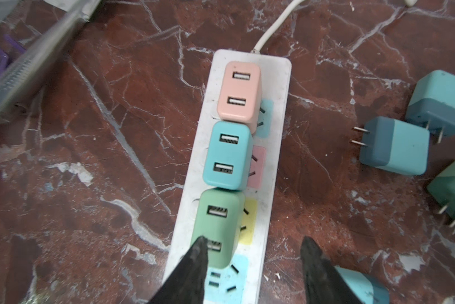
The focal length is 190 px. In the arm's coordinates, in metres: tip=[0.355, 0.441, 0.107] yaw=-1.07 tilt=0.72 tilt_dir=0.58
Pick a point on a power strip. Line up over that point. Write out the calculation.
Power strip: pixel (237, 284)
Going straight down, the gripper lands at: (258, 224)
Error right in the image ≈ -0.017 m
Error up in the image ≈ -0.042 m
Image right, in the arm's axes = (cos(yaw), sin(yaw)) = (cos(-1.07), sin(-1.07)) = (0.480, -0.877)
Image up, in the arm's axes = (-sin(yaw), cos(yaw)) = (0.877, 0.480)
Move = error right × image right + error up × image up = -0.017 × (0.480, -0.877) + (-0.042) × (0.877, 0.480) = (-0.045, -0.005) m
Goal = tip + move = (0.355, 0.441) + (-0.045, -0.005) = (0.310, 0.436) m
Distance to move = √((-0.045)² + (-0.005)²) = 0.045 m
Lined up before moving (within 0.02 m)? 0.045 ≥ 0.02, so no
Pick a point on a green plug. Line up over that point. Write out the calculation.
Green plug: pixel (219, 216)
Going straight down, the gripper lands at: (258, 224)
Error right in the image ≈ -0.022 m
Error up in the image ≈ 0.011 m
Image right, in the arm's axes = (cos(yaw), sin(yaw)) = (cos(-1.07), sin(-1.07)) = (0.480, -0.877)
Image up, in the arm's axes = (-sin(yaw), cos(yaw)) = (0.877, 0.480)
Move = error right × image right + error up × image up = -0.022 × (0.480, -0.877) + 0.011 × (0.877, 0.480) = (-0.001, 0.025) m
Goal = tip + move = (0.355, 0.441) + (-0.001, 0.025) = (0.354, 0.466) m
Distance to move = √((-0.001)² + 0.025²) = 0.025 m
Lined up before moving (within 0.02 m)? 0.025 ≥ 0.02, so no
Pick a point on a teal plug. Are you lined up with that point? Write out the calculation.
Teal plug: pixel (395, 142)
Going straight down, the gripper lands at: (258, 224)
Error right in the image ≈ 0.121 m
Error up in the image ≈ 0.064 m
Image right, in the arm's axes = (cos(yaw), sin(yaw)) = (cos(-1.07), sin(-1.07)) = (0.480, -0.877)
Image up, in the arm's axes = (-sin(yaw), cos(yaw)) = (0.877, 0.480)
Move = error right × image right + error up × image up = 0.121 × (0.480, -0.877) + 0.064 × (0.877, 0.480) = (0.114, -0.075) m
Goal = tip + move = (0.355, 0.441) + (0.114, -0.075) = (0.469, 0.366) m
Distance to move = √(0.114² + (-0.075)²) = 0.136 m
Lined up (within 0.02 m)? 0.136 ≥ 0.02, so no
